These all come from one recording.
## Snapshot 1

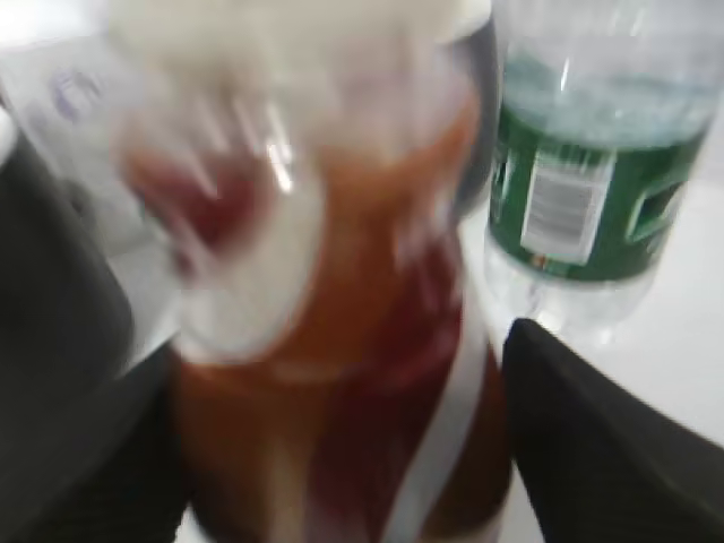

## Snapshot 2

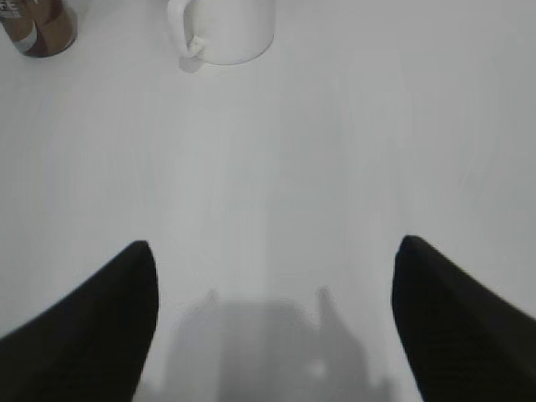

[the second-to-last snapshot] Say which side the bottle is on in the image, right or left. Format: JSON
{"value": "right"}

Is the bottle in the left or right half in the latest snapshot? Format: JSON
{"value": "left"}

